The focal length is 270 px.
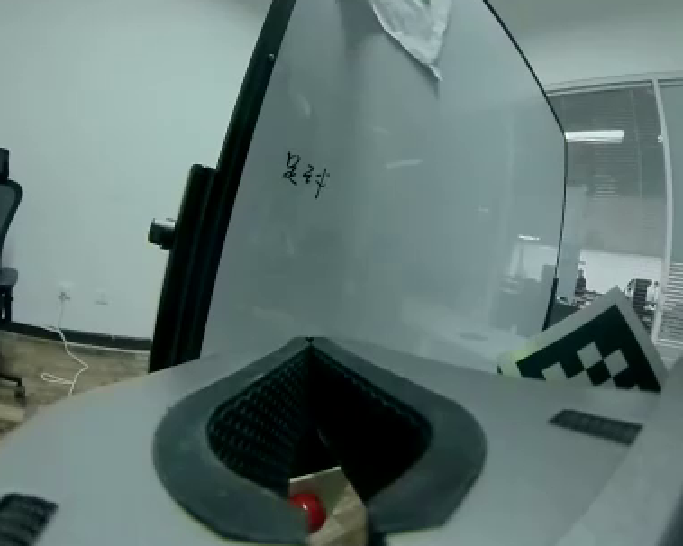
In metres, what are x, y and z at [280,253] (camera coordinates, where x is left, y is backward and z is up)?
(0.054, -0.235, 0.016)

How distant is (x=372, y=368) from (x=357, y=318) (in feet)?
0.73

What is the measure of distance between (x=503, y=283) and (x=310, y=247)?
509 mm

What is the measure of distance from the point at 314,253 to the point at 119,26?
7.024 feet

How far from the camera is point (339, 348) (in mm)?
106

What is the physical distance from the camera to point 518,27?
147.6 cm

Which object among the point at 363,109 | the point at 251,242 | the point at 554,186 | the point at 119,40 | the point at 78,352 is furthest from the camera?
the point at 78,352

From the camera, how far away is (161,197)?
1494 millimetres

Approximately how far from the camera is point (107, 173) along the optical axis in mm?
1232

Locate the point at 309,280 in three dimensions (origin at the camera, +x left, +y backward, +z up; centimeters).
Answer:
(3.1, -26.0, -0.7)

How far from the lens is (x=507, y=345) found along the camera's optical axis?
0.69 m

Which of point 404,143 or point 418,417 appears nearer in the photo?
point 418,417

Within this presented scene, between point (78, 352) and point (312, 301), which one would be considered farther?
point (78, 352)

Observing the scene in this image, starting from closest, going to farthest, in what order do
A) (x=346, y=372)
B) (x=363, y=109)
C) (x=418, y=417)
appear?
1. (x=418, y=417)
2. (x=346, y=372)
3. (x=363, y=109)

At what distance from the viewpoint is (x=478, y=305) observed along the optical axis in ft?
1.67

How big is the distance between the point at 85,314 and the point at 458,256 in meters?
2.09

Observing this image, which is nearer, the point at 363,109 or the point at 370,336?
the point at 363,109

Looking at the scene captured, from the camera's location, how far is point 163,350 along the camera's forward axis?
0.619ft

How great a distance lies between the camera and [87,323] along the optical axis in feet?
4.58

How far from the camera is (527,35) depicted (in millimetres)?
1437

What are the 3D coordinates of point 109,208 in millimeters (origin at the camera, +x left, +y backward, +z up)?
(1432, -1302, 331)

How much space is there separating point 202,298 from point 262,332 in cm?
6.4

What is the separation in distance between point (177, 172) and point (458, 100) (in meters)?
1.76
